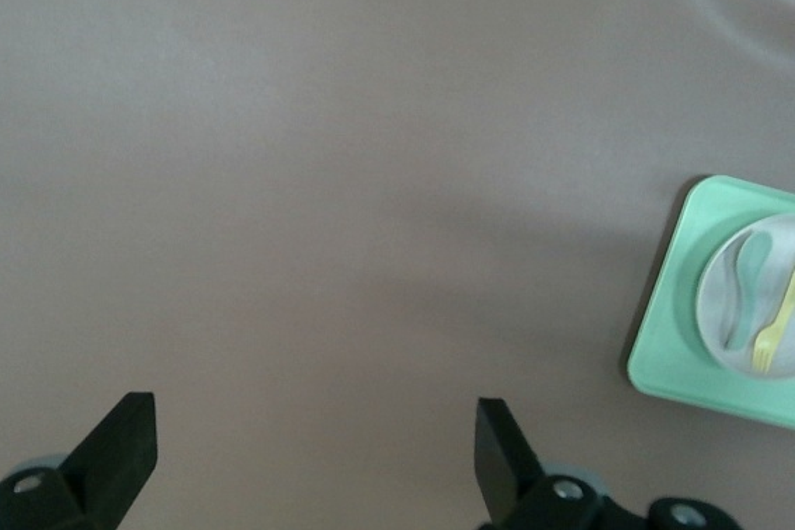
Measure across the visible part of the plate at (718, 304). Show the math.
Actual span ≈ 17.4 cm
Opposite edges: (745, 227), (745, 373)
Span in the image = 373 - 227 = 146 px
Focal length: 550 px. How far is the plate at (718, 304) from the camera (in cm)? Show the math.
Distance = focal length × actual span / span in the image = 550 × 17.4 / 146 = 65.5 cm
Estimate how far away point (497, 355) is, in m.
0.64
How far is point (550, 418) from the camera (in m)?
0.65
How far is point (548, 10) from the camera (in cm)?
58.2
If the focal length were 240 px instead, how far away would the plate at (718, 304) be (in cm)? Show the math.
Distance = focal length × actual span / span in the image = 240 × 17.4 / 146 = 28.6 cm
